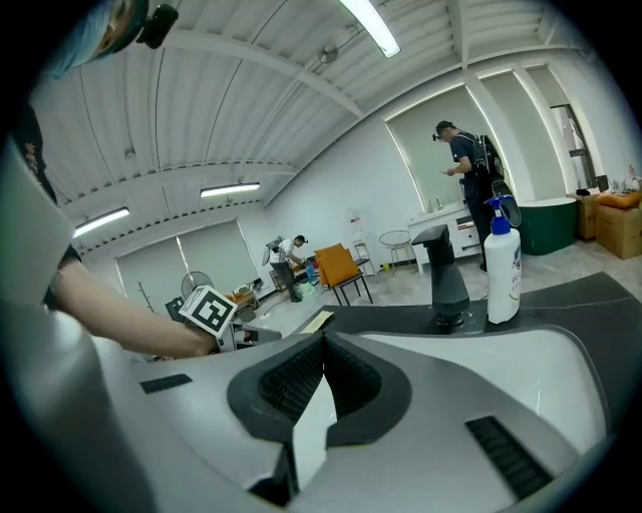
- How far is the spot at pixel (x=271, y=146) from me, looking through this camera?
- About 231.4 centimeters from the camera.
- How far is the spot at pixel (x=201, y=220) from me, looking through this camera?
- About 331.3 centimeters from the camera.
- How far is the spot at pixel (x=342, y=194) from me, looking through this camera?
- About 292.7 centimeters from the camera.
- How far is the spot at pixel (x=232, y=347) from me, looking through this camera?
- About 21.6 centimeters from the camera.
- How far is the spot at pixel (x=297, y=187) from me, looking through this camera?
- About 363.0 centimeters from the camera.
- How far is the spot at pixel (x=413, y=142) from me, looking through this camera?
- About 187.3 centimeters from the camera.
